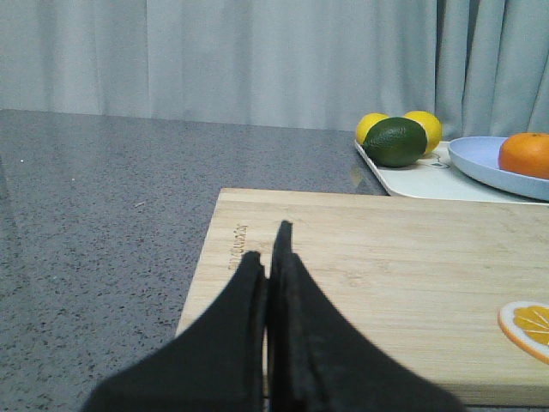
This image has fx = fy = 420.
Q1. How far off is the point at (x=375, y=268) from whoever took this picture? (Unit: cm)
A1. 29.2 centimetres or so.

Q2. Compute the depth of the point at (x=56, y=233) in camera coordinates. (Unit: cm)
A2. The point at (x=56, y=233) sits about 34.7 centimetres away.

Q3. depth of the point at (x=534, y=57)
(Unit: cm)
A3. 74.5 centimetres, roughly.

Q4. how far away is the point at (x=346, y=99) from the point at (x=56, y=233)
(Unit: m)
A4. About 0.560 metres apart.

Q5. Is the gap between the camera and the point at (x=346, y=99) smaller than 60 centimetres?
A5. no

